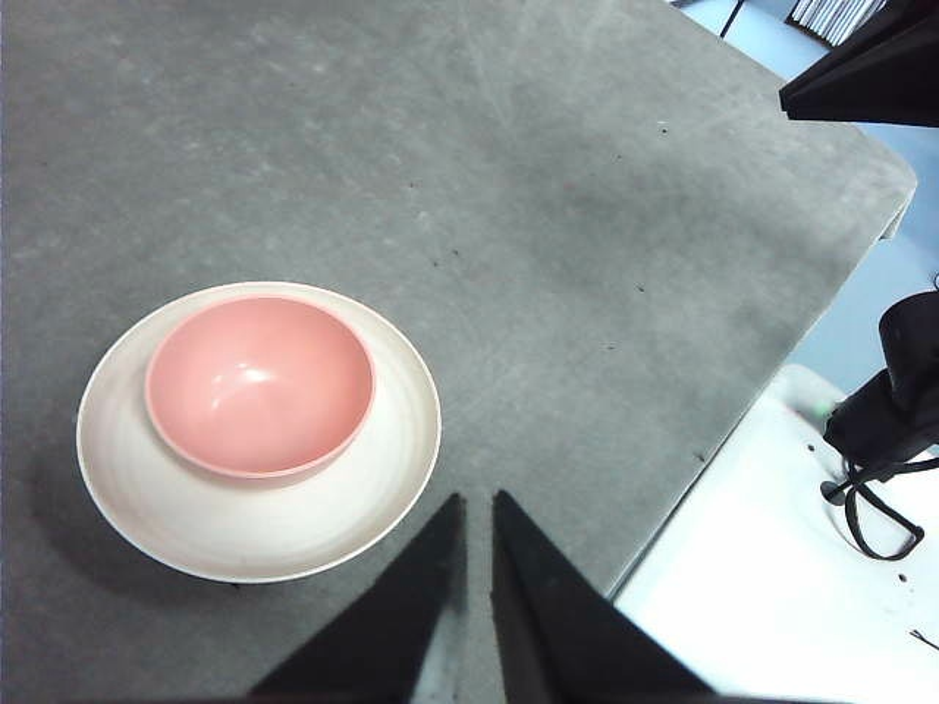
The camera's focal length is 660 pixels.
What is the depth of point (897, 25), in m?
0.26
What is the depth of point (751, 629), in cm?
41.4
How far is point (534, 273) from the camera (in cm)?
55.3
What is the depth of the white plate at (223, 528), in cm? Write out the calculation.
Actual size ≈ 19.3 cm
Edges: (77, 431), (440, 431)
Apparent size = 440 - 77 = 363 px
Distance = focal length * actual size / apparent size = 660 * 19.3 / 363 = 35.1 cm
